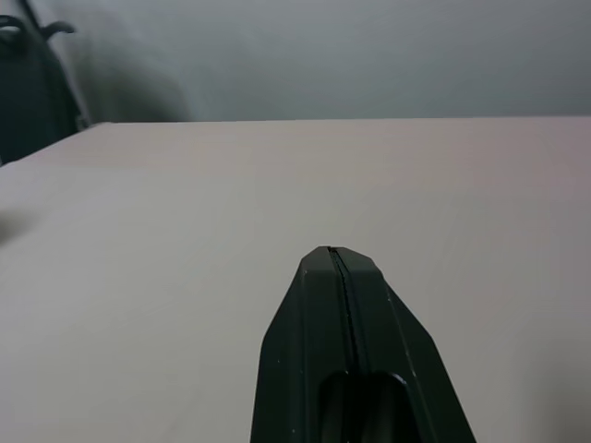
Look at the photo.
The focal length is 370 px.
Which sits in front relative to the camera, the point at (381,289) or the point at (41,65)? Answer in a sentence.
Of the point at (381,289) and the point at (41,65), the lower depth value goes to the point at (381,289).
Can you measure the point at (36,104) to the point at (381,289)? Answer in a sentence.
In the real scene, the point at (36,104) and the point at (381,289) are separated by 100.8 cm, point to point.
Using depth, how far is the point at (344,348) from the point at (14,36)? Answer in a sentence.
Measured in 3D, the distance from the point at (344,348) to the point at (14,36) is 106.2 cm.
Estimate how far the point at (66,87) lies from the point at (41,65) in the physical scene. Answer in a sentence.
The distance separating the point at (41,65) and the point at (66,87) is roughly 6.3 cm.
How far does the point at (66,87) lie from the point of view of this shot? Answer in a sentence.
The picture puts the point at (66,87) at a depth of 87.0 cm.
